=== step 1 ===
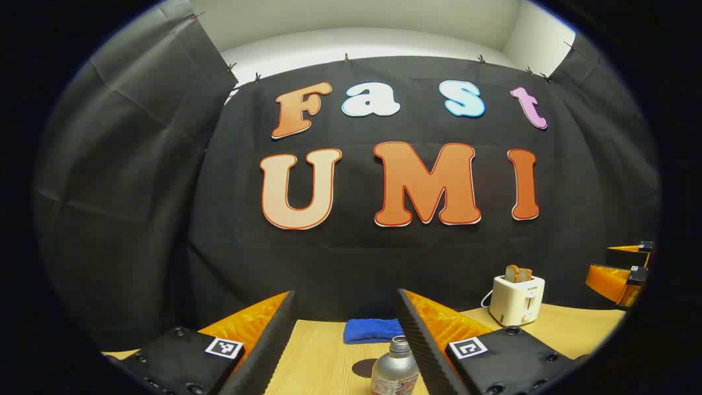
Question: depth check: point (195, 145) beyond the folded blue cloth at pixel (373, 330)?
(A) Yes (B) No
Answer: A

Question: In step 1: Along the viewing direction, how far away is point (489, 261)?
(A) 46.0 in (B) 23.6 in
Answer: B

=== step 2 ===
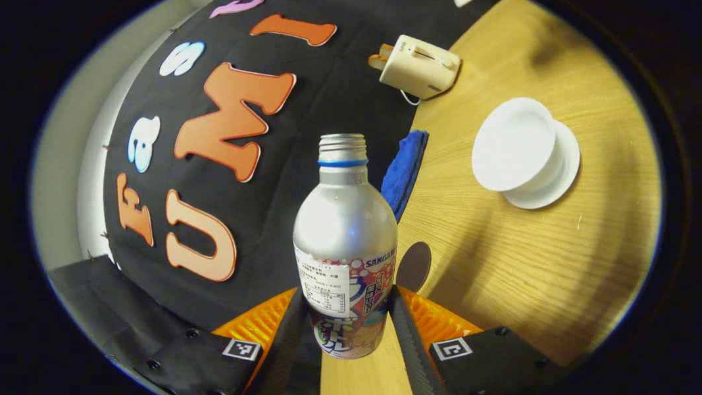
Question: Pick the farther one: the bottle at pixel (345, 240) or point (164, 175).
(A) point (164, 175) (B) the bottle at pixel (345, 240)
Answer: A

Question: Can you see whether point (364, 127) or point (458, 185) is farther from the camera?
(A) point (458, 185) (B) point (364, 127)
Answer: B

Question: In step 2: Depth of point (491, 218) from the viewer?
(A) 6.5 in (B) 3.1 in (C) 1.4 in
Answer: A

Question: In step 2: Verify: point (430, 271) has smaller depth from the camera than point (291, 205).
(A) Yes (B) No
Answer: A

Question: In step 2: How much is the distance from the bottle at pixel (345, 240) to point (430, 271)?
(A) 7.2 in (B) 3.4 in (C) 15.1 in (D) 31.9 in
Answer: A

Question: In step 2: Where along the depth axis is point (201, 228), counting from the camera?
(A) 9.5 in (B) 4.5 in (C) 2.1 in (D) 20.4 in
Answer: D

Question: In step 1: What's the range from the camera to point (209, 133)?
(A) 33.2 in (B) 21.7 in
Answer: A

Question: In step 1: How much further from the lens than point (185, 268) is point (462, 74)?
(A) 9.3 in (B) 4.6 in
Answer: A

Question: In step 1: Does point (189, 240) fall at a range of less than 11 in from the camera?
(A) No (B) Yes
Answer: A

